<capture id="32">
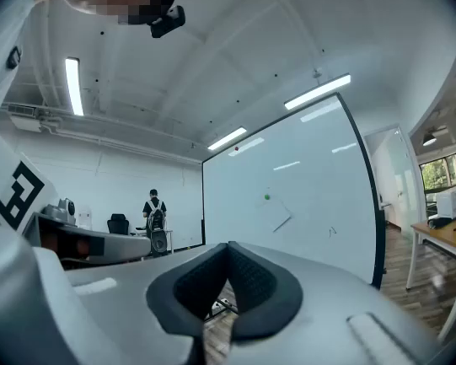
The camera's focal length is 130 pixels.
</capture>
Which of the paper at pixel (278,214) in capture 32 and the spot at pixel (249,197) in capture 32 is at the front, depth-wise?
That would be the paper at pixel (278,214) in capture 32.
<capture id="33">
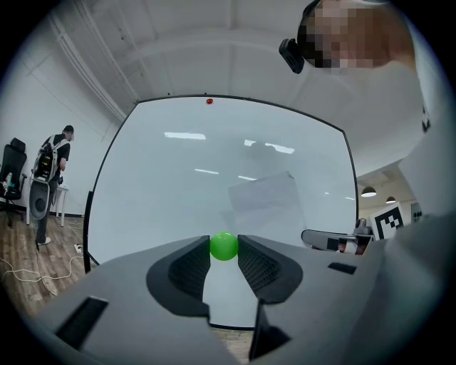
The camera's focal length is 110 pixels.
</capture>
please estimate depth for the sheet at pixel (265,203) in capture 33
Estimated at 0.29 m.
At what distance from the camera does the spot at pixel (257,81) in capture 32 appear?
Its depth is about 2.29 m.
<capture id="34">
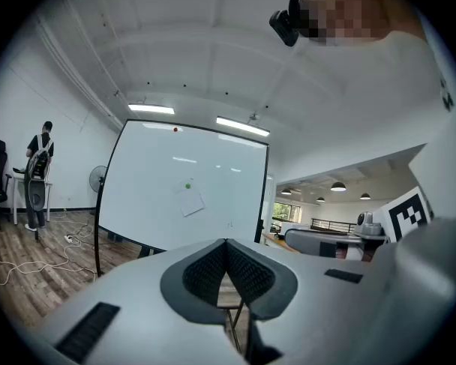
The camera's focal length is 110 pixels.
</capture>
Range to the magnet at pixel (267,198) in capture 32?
Roughly 0.73 m.
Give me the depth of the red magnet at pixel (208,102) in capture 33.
It's about 0.40 m away.
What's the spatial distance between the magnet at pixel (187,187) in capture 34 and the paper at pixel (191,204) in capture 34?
Approximately 0.11 m.
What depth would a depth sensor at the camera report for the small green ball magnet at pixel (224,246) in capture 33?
I'd estimate 0.10 m.
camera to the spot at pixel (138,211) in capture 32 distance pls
About 2.75 m from the camera.
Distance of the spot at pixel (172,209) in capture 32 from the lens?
3.35 m.
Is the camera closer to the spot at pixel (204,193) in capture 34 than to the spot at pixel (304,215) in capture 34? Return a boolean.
True
